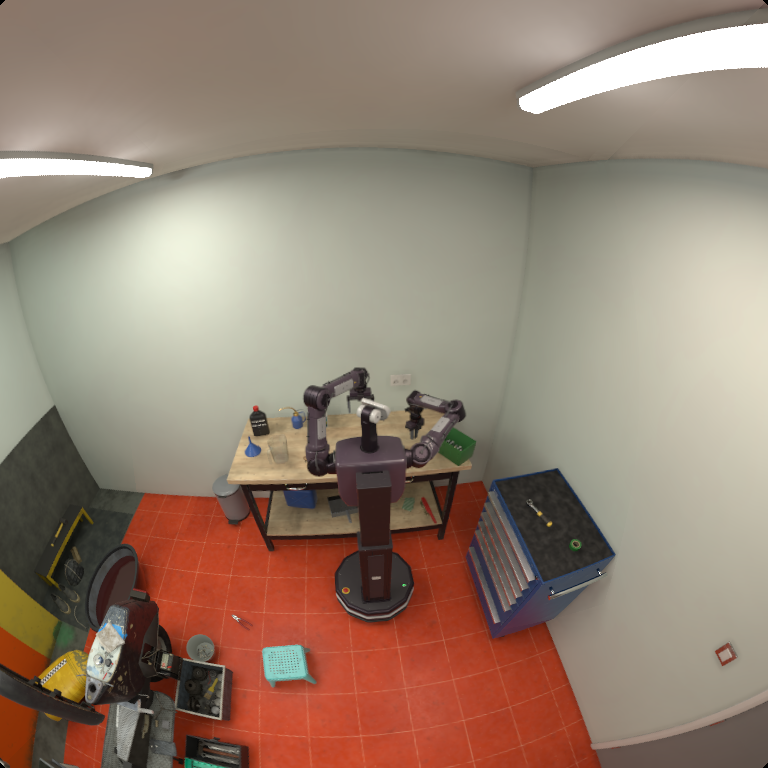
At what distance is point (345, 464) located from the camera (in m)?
1.261

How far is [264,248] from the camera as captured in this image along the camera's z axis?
1.744 m

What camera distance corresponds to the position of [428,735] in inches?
41.63

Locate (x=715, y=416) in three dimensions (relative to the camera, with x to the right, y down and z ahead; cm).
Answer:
(116.0, 11.4, 71.0)

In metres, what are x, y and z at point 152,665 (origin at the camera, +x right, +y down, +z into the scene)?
(-1.252, 1.523, 0.954)

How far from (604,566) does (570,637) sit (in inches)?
26.44

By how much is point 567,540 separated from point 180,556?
277.4cm

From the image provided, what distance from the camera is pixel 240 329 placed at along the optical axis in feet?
6.459

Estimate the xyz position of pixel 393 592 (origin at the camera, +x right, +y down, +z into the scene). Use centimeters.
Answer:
(6.0, 131.1, 175.7)

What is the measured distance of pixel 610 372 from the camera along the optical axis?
1.297 m

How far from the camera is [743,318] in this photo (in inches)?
22.26

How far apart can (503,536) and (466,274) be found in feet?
5.205

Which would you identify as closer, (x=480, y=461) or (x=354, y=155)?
(x=354, y=155)

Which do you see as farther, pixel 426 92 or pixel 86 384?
pixel 86 384

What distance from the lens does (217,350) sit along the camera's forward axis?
6.605 feet

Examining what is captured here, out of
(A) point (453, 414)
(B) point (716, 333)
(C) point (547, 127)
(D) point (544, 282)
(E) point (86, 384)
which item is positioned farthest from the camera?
(E) point (86, 384)

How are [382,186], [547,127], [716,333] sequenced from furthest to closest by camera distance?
[382,186] → [547,127] → [716,333]

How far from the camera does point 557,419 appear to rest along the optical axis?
5.791 feet

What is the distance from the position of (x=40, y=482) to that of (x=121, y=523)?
914 millimetres

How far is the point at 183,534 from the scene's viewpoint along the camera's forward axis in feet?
7.393

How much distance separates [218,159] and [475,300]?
6.096ft

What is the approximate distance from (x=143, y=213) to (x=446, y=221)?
1.945 m

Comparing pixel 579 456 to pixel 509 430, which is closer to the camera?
pixel 579 456
